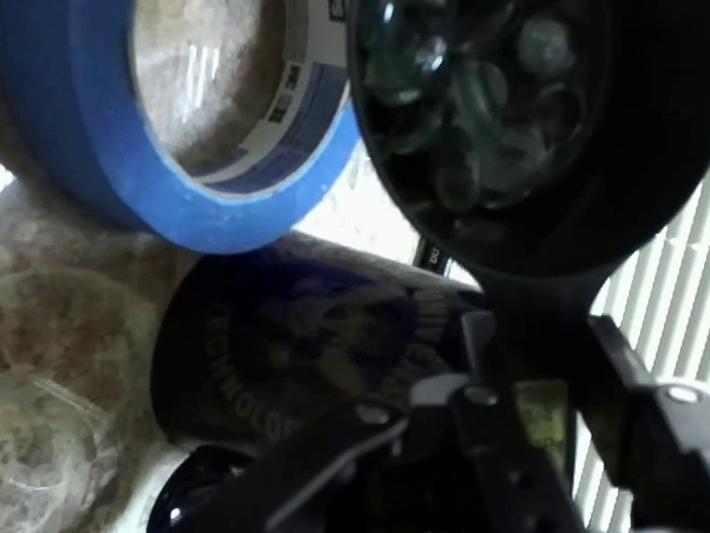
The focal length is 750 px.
What is the depth value of the black scoop at <675, 107> (cm)? Digits only.
15.4

What's the distance from my viewpoint to point <11, 178> (cm)? Digits only.
17.0

how far apart point <60, 200> and the black scoop at <675, 107>
Measure in cm. Digits only.
14.0

How far away does point <3, 194> sit from the point where this was shot (cm)? Digits only.
17.0

How far into the scene is point <350, 148>, counting from the camera (cm)? Digits only.
22.8

What is the depth value of the dark blue mug at <322, 331> (cm)? Digits only.
19.6

